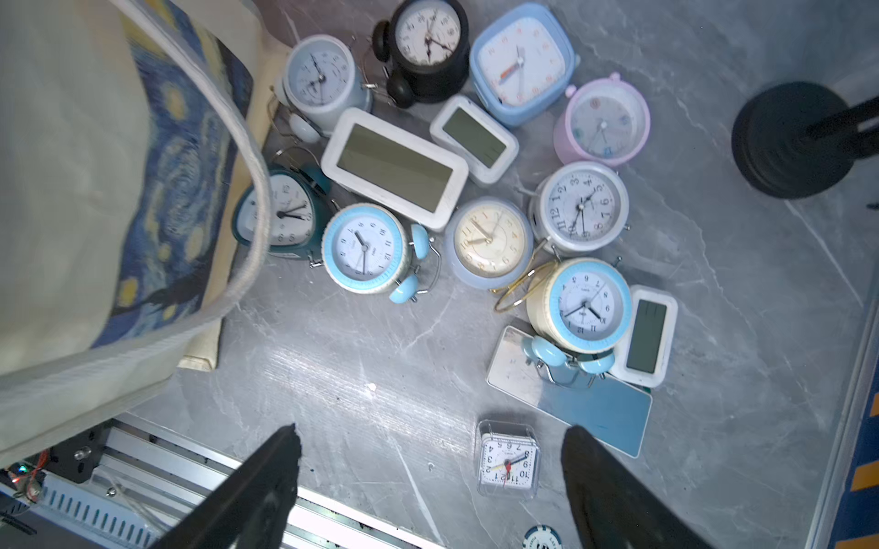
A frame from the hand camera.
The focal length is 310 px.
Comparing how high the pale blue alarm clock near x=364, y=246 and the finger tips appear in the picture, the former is higher.
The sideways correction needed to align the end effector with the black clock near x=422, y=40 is 11mm left.
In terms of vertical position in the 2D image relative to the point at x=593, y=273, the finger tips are further down.
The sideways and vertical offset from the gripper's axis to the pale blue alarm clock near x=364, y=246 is 66mm left and 28mm down.
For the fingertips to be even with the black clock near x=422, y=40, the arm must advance 319mm.
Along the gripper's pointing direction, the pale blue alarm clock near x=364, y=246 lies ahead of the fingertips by 213mm.
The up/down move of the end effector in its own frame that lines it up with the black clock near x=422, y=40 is 142mm up.
